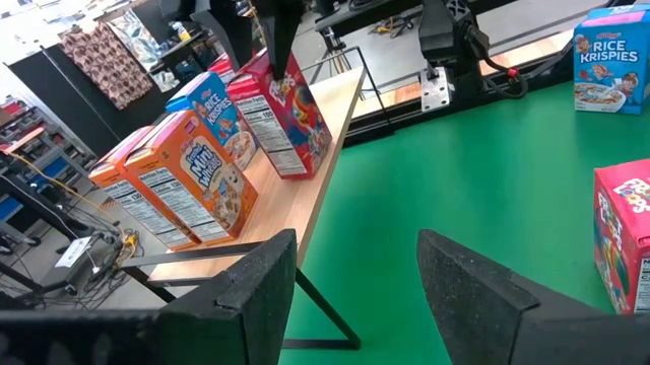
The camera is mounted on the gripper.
Operator: Is the 180 millimetres opening of the gripper too small for the orange box near (181,163)? Answer in JSON.
Robot: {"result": false}
Operator: Is the red box near (276,104) too wide to fit in the gripper, which opens to 200 millimetres? Answer in JSON.
Robot: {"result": false}
Operator: Picture-wise, does getting the orange box near (181,163) to the blue cereal box near (201,96) require moving it down or up? Answer in JSON.
Robot: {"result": "up"}
Operator: From the red box near (276,104), which vertical direction in the image leads to the orange box near (181,163)? Say up or down. Answer in JSON.
Robot: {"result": "down"}
